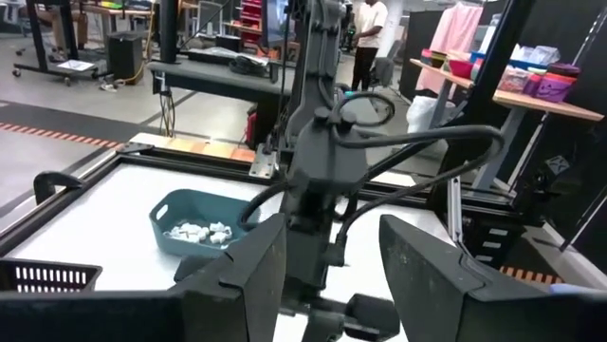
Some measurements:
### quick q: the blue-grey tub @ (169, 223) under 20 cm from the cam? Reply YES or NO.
NO

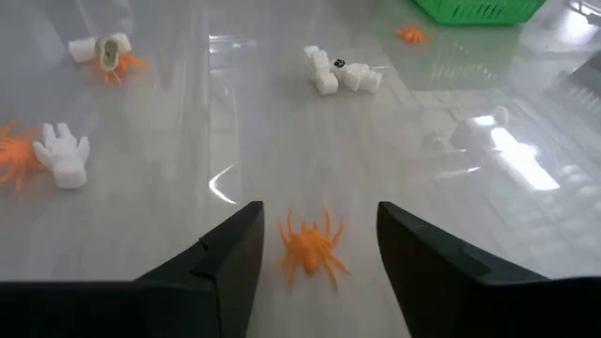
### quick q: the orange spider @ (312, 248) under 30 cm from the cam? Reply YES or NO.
YES

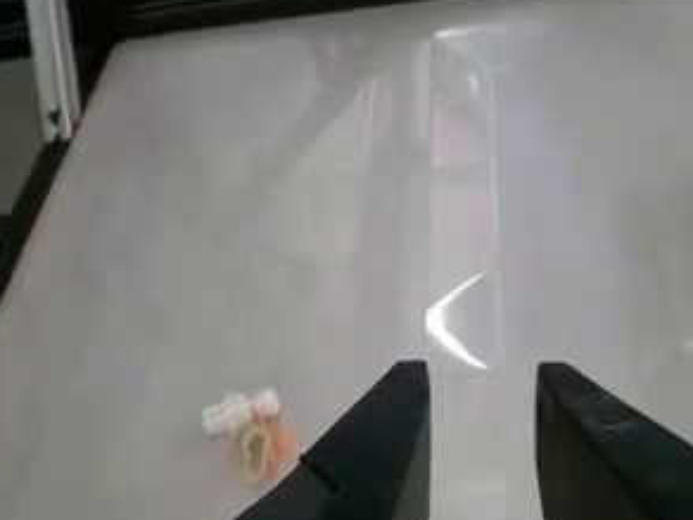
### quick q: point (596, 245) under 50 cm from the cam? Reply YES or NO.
YES

